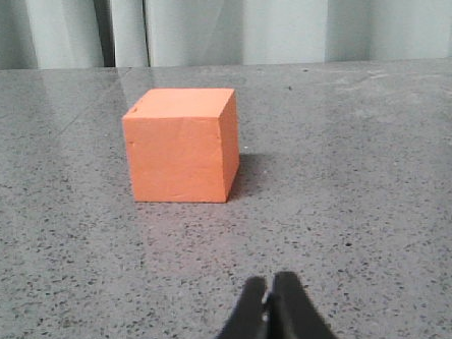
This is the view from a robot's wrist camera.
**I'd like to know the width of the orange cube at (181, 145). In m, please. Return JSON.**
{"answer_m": 0.078}

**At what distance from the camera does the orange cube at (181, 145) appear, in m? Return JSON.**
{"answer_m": 0.310}

